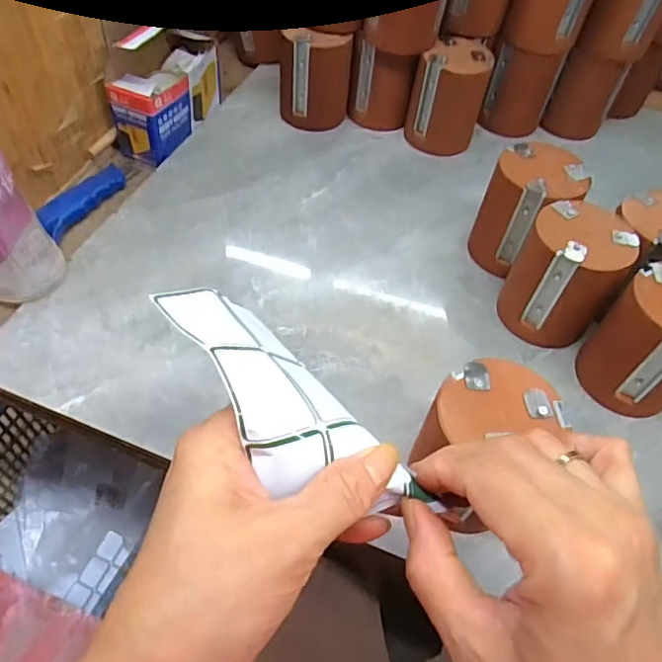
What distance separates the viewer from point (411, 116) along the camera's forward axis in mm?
621

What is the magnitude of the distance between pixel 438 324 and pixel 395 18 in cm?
31.7

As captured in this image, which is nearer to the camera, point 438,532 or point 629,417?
point 438,532

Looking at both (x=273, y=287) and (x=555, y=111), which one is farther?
(x=555, y=111)

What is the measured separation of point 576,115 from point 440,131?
177 mm

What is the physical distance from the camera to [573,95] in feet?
2.078

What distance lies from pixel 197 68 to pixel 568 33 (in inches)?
15.42

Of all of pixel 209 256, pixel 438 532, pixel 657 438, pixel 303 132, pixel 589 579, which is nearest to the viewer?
pixel 589 579

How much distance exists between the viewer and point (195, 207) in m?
0.552

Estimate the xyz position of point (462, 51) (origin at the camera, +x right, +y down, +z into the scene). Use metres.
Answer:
(0.139, -0.295, 0.580)

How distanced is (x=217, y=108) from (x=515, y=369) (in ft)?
1.622

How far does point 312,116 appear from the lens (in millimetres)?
632

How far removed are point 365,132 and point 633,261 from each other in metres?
0.352

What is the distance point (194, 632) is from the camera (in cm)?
16.9

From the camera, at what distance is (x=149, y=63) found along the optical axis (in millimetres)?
605

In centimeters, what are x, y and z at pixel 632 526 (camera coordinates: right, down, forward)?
(10.2, 6.6, 18.6)

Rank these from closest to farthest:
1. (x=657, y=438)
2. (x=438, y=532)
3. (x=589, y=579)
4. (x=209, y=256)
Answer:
1. (x=589, y=579)
2. (x=438, y=532)
3. (x=657, y=438)
4. (x=209, y=256)

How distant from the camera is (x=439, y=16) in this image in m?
0.555

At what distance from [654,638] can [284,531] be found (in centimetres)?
12.6

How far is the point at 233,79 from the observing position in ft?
2.381

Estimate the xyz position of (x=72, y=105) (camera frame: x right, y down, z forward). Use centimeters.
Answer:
(-25.0, -21.9, 53.2)

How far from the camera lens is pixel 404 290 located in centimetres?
50.8

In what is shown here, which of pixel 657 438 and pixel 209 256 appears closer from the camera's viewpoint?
pixel 657 438
